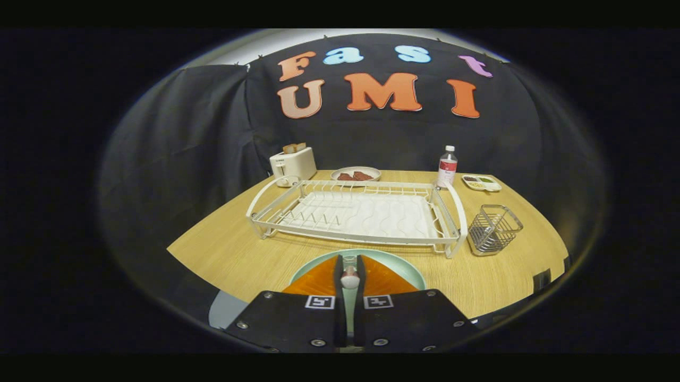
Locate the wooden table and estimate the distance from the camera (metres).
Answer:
(223, 249), 0.359 metres

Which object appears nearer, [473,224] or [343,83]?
[473,224]

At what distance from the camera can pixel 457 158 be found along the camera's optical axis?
66.7 centimetres

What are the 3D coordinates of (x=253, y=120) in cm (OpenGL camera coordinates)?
(-58.7, 57.5, -90.5)

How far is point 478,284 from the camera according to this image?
0.674 ft

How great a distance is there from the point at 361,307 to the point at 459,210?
0.240 meters

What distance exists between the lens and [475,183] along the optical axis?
0.532 metres

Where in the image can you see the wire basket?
[494,229]

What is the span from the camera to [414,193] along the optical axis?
522 mm

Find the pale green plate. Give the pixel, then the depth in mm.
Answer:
[404,265], 250 mm

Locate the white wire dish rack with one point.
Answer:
(356, 215)

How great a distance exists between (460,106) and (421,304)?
2.820 feet

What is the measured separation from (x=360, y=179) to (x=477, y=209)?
43.7 centimetres

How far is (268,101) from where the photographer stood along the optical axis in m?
0.802

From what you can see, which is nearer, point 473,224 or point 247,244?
point 473,224

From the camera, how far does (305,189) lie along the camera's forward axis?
61.7 centimetres

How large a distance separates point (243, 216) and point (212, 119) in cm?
76.0

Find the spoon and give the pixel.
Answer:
[349, 277]

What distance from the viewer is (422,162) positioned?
2.418ft

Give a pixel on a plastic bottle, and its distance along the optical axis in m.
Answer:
(447, 167), 0.482 m

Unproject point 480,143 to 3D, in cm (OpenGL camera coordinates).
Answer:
(63.3, 29.1, -58.9)

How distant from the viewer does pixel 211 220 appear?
0.480m

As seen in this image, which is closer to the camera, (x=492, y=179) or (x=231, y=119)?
(x=492, y=179)
